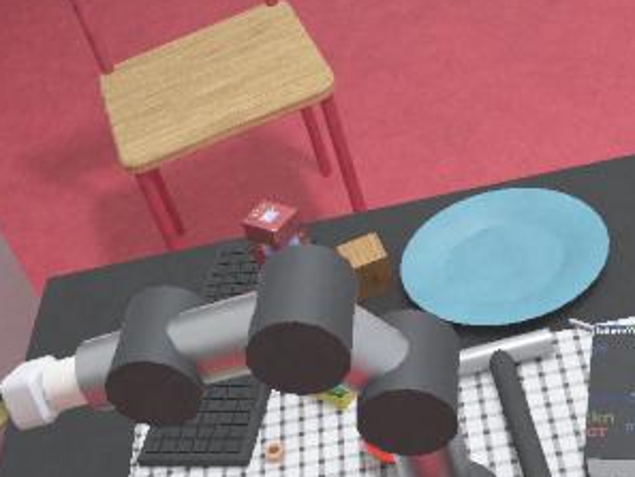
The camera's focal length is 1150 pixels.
distant one of the hammer at [533, 456], the plate at [505, 255]: The plate
nearer to lens (the spot at pixel [552, 289] / the spot at pixel [31, 416]): The spot at pixel [31, 416]
depth at the spot at pixel [473, 341]: 1.26 m
